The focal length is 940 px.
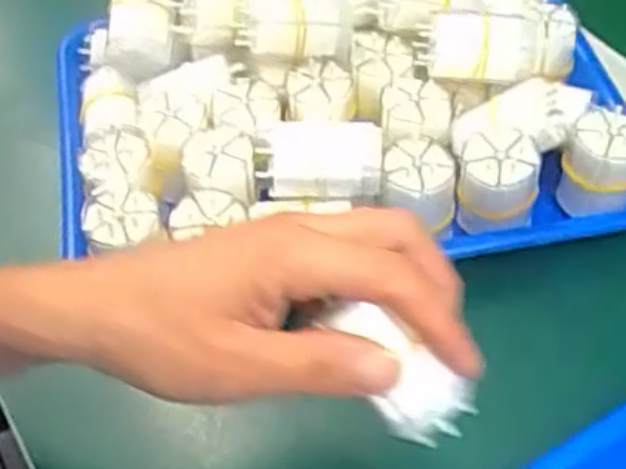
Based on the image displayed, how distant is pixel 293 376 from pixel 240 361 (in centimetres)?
1.9

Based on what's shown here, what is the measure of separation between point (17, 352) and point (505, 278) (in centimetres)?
26.9

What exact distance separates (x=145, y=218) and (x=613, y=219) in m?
0.246

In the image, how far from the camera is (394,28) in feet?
1.825

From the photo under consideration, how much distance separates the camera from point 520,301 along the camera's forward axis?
0.520 meters

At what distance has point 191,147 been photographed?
1.658 feet

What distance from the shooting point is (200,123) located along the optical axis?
0.522 m

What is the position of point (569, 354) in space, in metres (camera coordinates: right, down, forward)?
(0.139, 0.065, 0.518)

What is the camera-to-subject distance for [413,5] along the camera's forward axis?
0.545 meters

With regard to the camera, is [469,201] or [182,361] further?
[469,201]

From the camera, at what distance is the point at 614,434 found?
43.5 cm

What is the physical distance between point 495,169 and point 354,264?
0.176m

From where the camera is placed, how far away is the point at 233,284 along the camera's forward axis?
335 millimetres

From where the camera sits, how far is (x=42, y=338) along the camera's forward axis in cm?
34.5

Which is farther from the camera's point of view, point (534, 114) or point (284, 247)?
point (534, 114)

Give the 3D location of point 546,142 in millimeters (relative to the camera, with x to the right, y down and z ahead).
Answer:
(127, -50, 514)

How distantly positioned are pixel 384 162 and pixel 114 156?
0.472ft

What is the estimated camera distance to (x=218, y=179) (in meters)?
0.488

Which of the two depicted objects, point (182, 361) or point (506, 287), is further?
point (506, 287)

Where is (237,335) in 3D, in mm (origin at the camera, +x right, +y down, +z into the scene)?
(-27, 35, 332)
